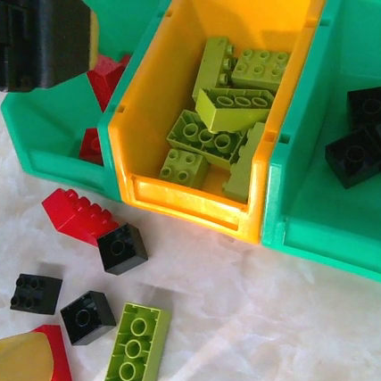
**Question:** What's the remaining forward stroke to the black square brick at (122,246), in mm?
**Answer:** 180 millimetres

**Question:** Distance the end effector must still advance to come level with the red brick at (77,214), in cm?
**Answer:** 17.0 centimetres

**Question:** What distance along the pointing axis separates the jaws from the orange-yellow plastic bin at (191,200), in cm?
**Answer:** 16.9 centimetres

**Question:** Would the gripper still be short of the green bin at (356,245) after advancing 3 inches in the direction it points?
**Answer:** yep

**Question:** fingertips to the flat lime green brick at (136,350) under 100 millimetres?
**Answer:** nope

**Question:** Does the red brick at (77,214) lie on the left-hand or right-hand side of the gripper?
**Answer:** left

